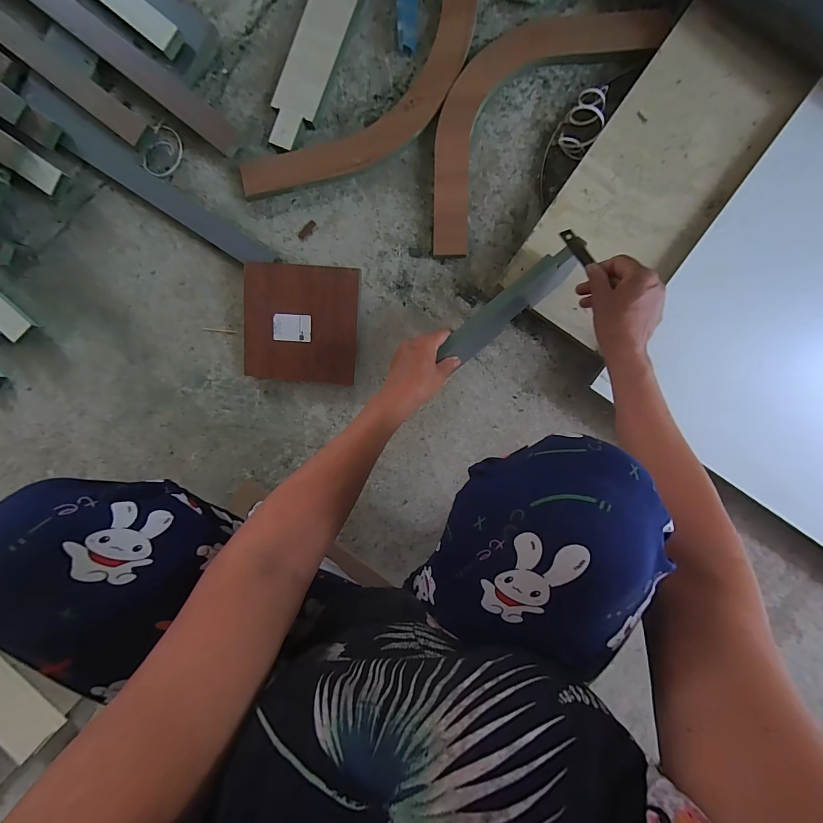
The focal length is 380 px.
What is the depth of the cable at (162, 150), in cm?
60.8
